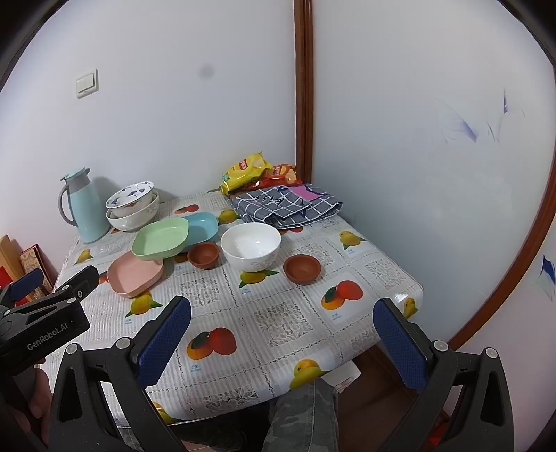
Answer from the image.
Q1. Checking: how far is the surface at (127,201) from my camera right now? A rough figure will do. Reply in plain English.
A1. Its depth is about 0.60 m.

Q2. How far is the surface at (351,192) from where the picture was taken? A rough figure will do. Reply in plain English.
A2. Its depth is about 0.71 m.

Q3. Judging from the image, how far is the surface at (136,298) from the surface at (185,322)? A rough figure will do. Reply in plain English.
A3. It's about 0.37 m.

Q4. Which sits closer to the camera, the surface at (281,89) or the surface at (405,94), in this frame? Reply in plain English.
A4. The surface at (405,94) is nearer.

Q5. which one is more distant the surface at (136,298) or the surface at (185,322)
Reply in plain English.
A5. The surface at (136,298) is further away.

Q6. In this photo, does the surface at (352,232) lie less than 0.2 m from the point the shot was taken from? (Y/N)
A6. N

